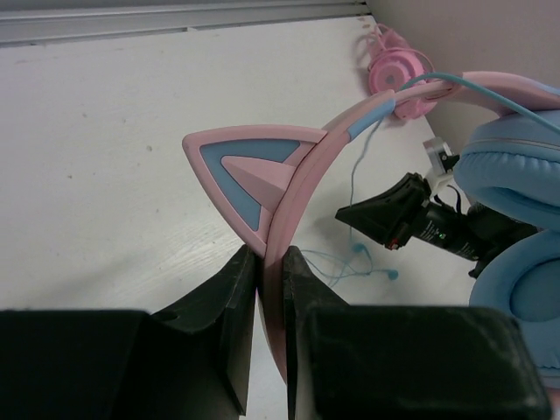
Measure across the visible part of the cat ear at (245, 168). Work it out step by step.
Physical size ≈ 4.3 cm
Edges: (184, 137), (285, 189)
Apparent size = sqrt((285 - 184)^2 + (189 - 137)^2) = 114 px
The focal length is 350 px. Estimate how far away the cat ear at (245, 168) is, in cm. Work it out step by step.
Depth = focal length * physical size / apparent size = 350 * 4.3 / 114 = 13.2 cm
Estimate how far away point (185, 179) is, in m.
0.456
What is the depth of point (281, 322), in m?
0.131
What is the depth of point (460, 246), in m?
0.463
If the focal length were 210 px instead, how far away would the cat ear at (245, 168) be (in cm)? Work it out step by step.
Depth = focal length * physical size / apparent size = 210 * 4.3 / 114 = 7.9 cm
